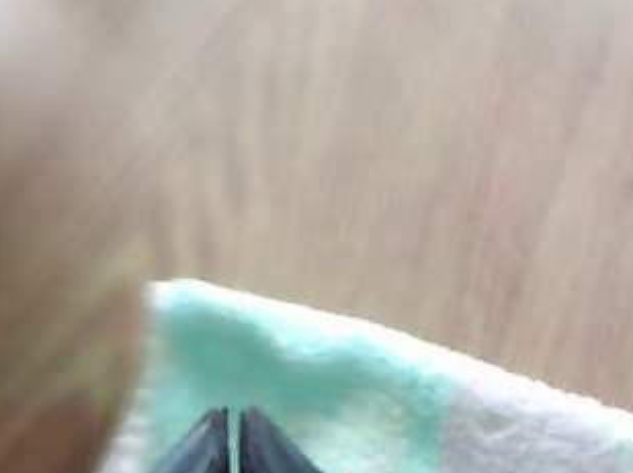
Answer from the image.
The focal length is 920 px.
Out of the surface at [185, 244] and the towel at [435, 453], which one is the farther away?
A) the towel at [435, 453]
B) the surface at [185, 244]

B)

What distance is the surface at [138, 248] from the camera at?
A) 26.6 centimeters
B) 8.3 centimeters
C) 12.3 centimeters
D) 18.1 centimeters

A)

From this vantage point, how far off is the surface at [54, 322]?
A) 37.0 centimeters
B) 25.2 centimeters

B)

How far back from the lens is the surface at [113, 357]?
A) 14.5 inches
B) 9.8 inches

B)

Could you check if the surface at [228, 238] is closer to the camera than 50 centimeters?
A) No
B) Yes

B)

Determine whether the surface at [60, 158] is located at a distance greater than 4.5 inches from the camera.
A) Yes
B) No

A)

